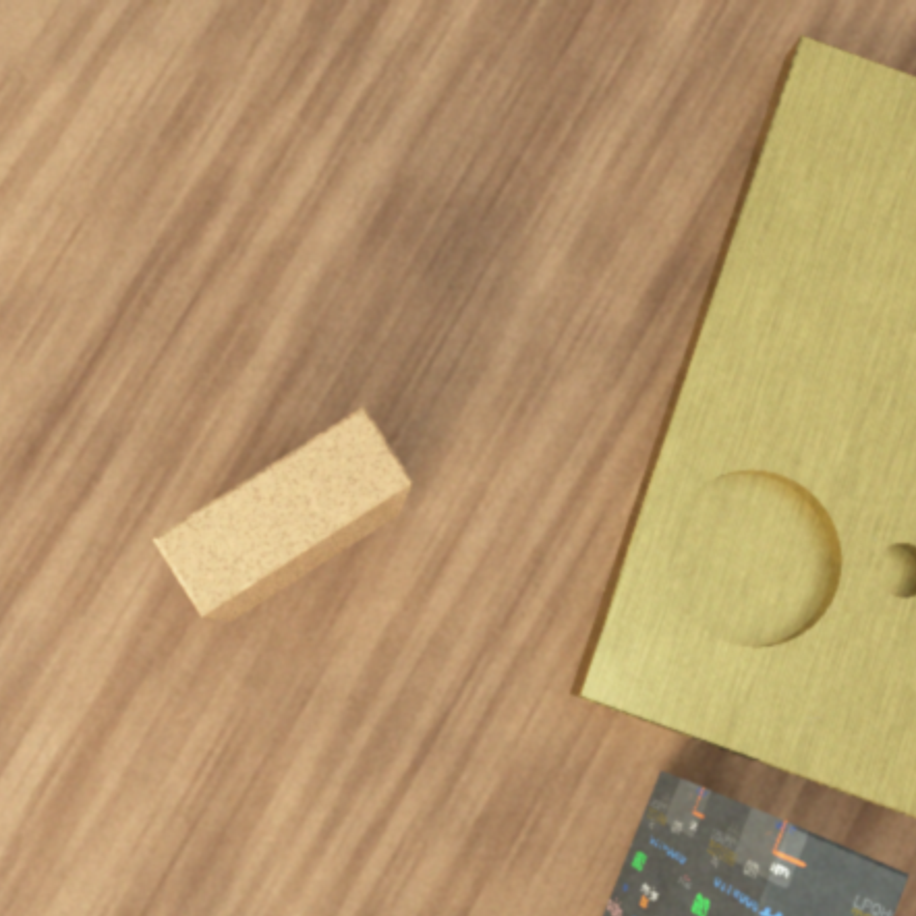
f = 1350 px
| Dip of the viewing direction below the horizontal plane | 81 deg |
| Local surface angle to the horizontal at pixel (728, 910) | 90 deg |
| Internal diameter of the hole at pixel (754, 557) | 5 cm |
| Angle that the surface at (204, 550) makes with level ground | 0 deg |
